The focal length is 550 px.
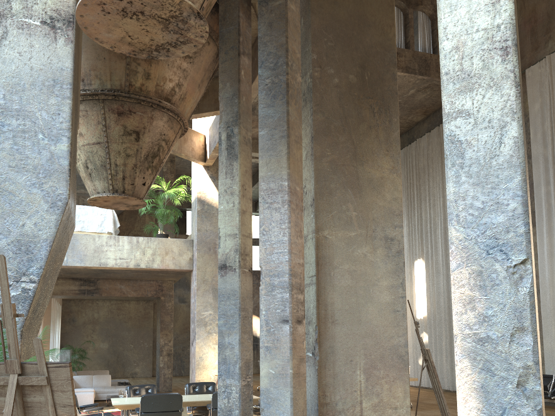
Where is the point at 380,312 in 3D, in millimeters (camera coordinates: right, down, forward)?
(1120, 1140, 5913)

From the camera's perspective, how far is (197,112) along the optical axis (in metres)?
10.1

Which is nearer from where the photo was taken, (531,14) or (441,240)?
(531,14)

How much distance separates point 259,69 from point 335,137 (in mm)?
1229

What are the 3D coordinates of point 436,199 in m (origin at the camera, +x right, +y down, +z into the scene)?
(5.25, -0.28, 18.32)

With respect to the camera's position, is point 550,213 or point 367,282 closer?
point 367,282

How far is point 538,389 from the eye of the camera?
211 cm

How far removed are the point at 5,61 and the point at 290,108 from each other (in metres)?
2.56

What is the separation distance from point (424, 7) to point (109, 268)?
11141 millimetres

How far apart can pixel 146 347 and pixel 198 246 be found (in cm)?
1662

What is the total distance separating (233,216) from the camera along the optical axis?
22.5ft

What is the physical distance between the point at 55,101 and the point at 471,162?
13.2ft

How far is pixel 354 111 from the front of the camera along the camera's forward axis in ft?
21.0

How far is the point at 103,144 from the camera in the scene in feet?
25.0

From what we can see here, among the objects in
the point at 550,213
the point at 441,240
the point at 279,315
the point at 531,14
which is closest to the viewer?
the point at 279,315

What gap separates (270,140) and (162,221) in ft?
28.8

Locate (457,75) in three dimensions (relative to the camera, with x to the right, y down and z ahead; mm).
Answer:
(801, -585, 2523)

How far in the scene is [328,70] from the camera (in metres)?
6.40

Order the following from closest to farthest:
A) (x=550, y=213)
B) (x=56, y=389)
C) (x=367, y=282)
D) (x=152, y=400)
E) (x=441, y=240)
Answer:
(x=56, y=389), (x=367, y=282), (x=152, y=400), (x=550, y=213), (x=441, y=240)

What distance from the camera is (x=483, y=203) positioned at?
2.35 meters

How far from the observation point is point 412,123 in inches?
792

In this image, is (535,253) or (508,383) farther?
(535,253)

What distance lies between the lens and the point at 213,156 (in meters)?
12.3
